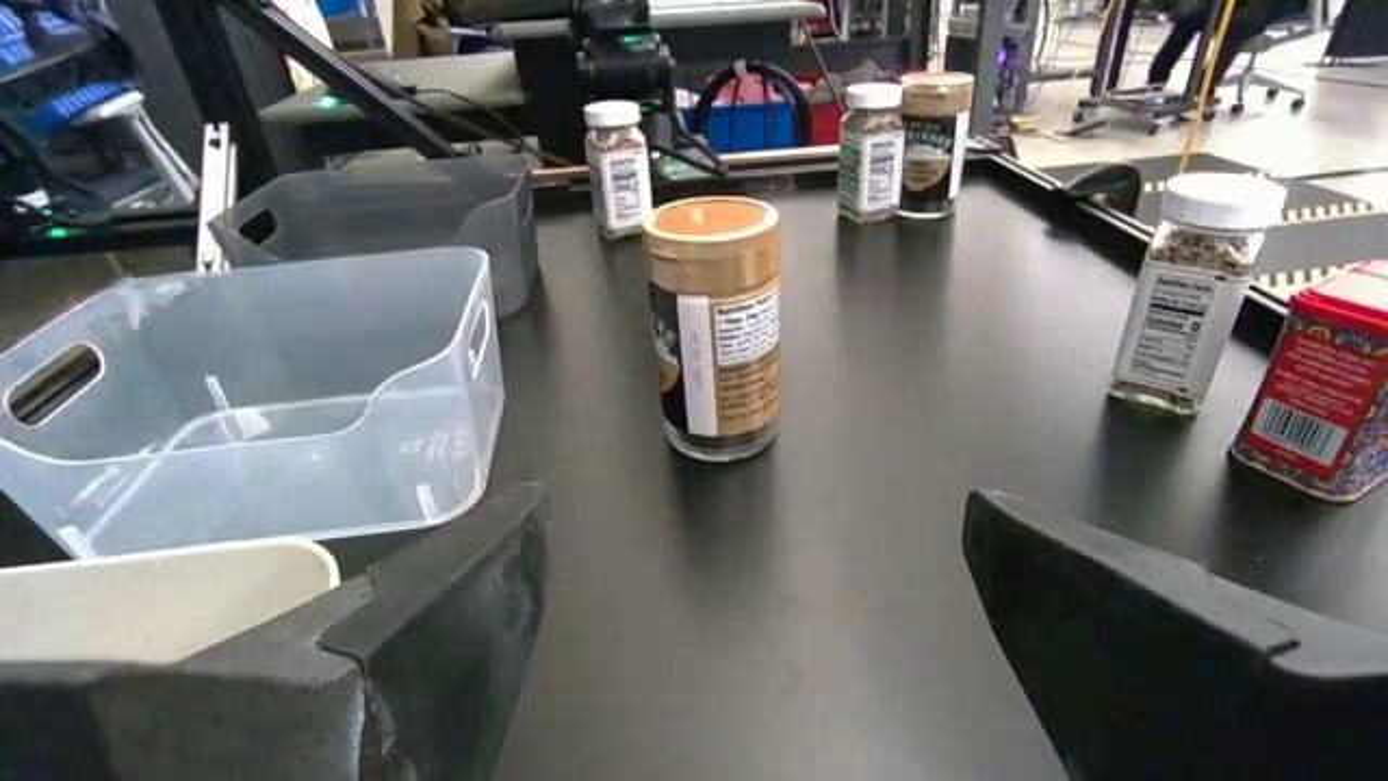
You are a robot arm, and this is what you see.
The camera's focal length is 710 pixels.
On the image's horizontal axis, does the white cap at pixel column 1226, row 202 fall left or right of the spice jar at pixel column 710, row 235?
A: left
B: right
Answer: B
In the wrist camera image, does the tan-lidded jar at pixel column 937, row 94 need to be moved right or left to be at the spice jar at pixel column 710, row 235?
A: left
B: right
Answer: A
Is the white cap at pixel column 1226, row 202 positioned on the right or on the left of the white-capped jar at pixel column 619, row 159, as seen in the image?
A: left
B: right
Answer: B
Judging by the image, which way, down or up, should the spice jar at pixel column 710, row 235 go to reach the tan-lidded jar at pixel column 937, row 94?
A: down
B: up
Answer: B
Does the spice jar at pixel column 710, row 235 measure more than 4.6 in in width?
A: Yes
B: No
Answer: B
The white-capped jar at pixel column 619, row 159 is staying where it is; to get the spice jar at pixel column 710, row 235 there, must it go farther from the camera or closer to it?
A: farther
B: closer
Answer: A
